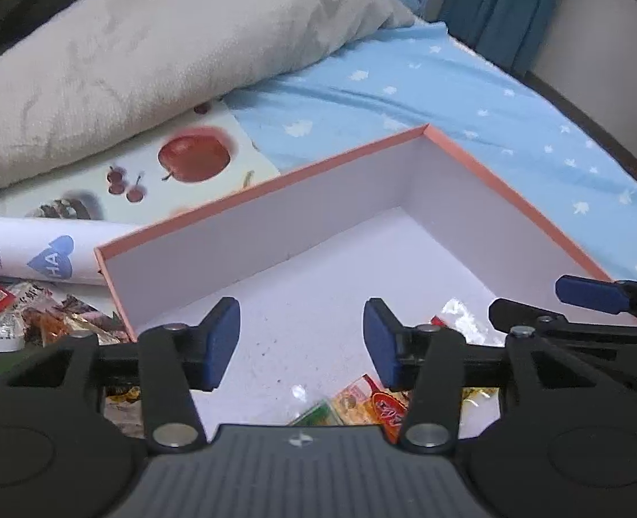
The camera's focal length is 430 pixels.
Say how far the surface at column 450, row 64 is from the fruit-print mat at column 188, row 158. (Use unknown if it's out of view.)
The distance is about 568 millimetres.
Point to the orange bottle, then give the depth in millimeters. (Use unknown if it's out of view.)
unknown
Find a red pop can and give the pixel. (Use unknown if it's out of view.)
unknown
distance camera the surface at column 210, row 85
I'd say 495 millimetres.
